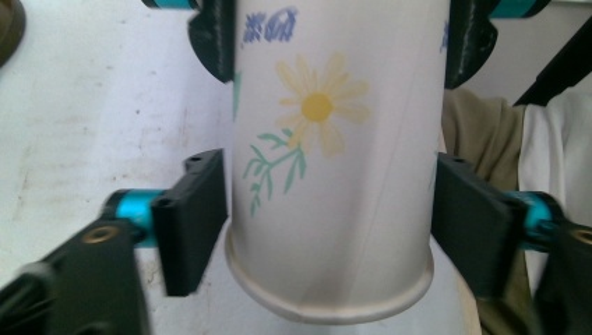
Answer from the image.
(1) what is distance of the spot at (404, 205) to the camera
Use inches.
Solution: around 2.8 inches
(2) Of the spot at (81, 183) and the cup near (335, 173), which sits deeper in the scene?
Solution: the spot at (81, 183)
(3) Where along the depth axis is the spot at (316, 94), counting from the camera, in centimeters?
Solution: around 6.4 centimeters
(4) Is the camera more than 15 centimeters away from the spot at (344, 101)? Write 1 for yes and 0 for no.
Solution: 0
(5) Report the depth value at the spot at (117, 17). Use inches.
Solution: around 9.2 inches
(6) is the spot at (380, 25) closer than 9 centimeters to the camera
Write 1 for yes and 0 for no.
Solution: 1
